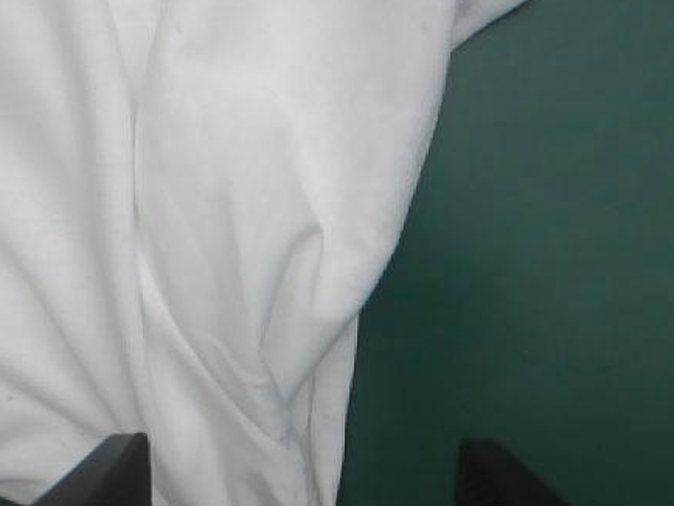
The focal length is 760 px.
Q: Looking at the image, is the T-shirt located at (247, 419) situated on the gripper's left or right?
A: left
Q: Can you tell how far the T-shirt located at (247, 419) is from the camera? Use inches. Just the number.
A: 8.4
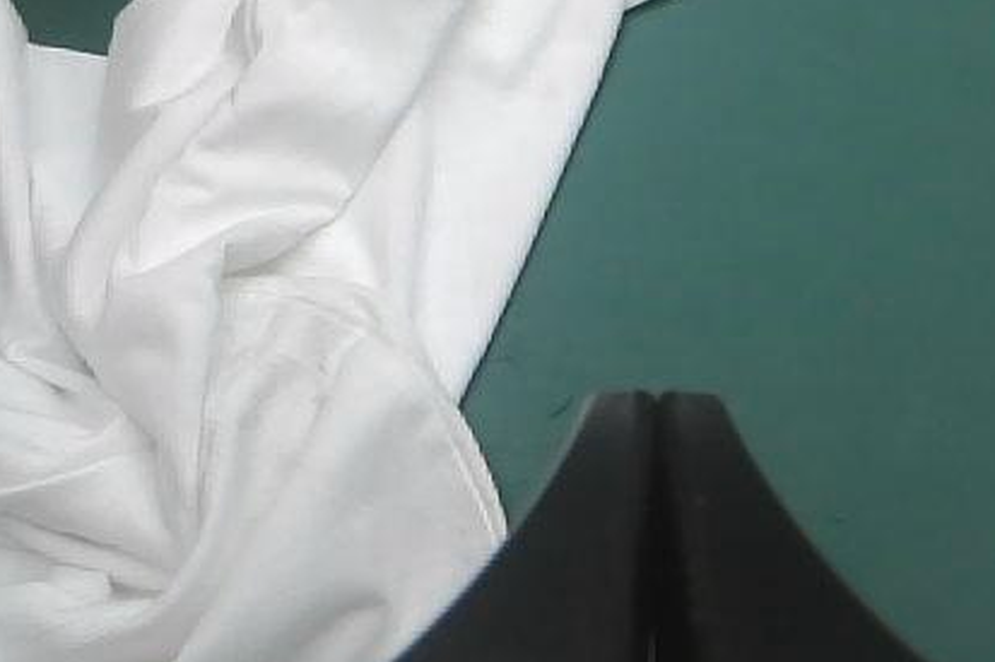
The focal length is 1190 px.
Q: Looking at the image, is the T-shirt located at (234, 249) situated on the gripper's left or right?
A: left
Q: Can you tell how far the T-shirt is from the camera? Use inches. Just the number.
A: 14.3
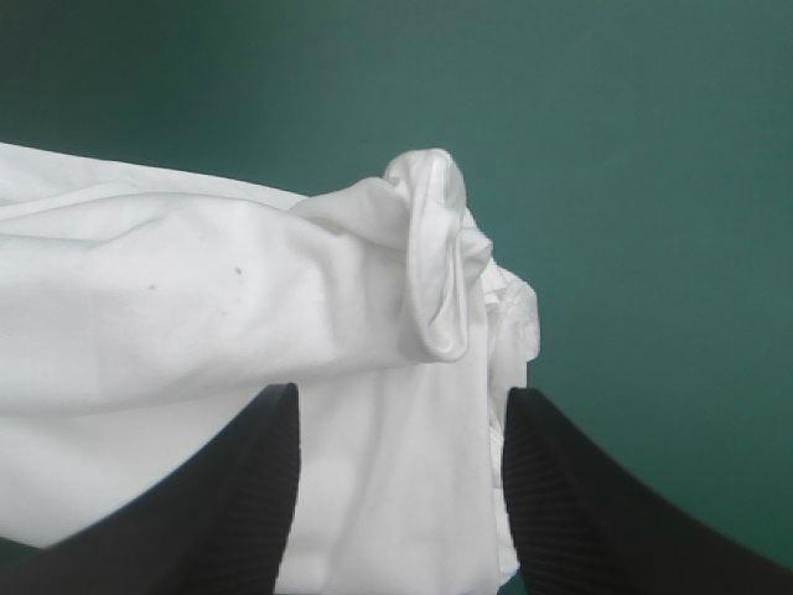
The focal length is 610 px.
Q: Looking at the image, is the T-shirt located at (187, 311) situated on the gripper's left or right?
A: left
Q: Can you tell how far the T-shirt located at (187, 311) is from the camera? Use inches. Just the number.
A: 7.2
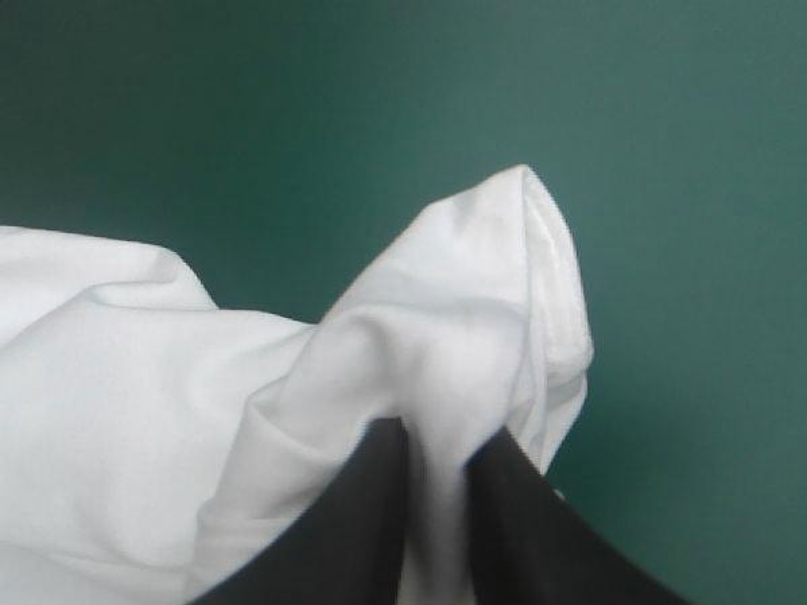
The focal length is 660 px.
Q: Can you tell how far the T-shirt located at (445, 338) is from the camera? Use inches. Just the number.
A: 4.2
